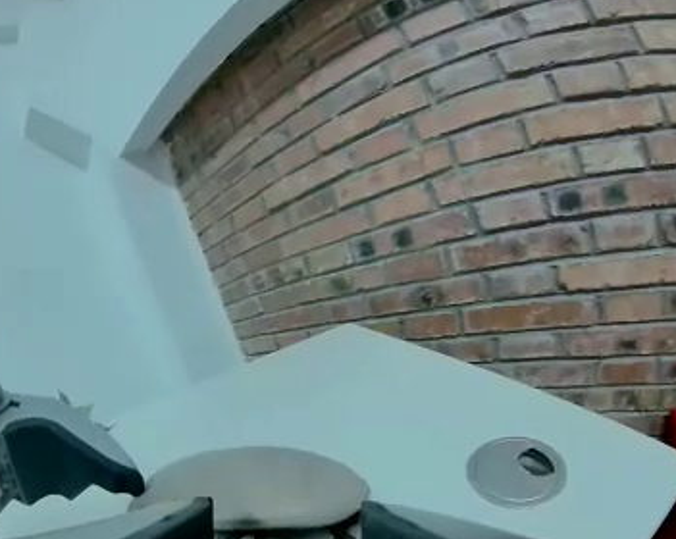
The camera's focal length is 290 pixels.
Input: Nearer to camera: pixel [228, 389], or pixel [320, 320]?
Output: pixel [228, 389]
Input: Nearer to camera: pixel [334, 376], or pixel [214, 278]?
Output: pixel [334, 376]
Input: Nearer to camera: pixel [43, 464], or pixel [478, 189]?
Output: pixel [43, 464]
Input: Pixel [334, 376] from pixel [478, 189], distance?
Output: about 39.2 cm
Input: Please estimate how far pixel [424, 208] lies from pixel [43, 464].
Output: about 61.2 cm
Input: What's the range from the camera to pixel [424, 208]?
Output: about 55.0 cm
